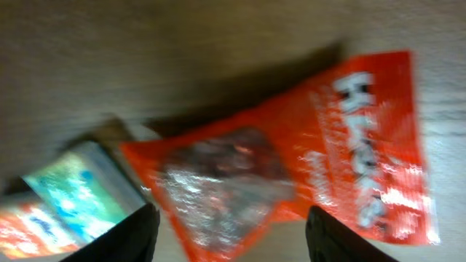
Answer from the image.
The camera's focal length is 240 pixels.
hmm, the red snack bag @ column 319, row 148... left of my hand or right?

Right

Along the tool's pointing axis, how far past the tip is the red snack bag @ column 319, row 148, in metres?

0.032 metres

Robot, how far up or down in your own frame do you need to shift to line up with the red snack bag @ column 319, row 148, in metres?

0.014 metres up

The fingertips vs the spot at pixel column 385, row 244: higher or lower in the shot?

Higher

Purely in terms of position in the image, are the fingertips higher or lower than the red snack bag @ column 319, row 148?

Lower

